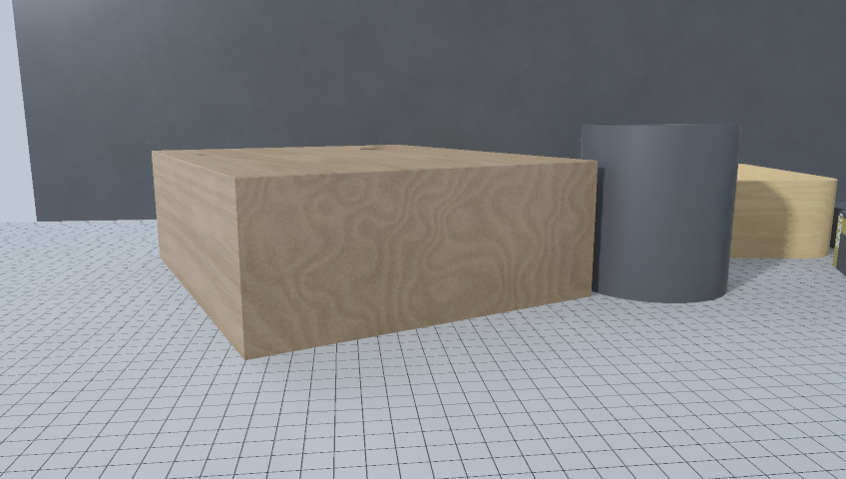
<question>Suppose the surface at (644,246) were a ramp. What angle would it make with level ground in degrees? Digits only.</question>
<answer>90</answer>
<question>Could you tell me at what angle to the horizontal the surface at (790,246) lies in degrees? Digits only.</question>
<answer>90</answer>
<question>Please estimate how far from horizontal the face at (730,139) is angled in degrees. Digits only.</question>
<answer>90</answer>
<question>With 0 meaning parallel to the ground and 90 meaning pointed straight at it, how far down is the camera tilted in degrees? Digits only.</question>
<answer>11</answer>
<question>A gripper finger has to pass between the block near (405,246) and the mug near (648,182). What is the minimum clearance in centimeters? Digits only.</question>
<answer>0.7</answer>
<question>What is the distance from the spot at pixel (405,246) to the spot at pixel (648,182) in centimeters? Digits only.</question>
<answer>13.0</answer>
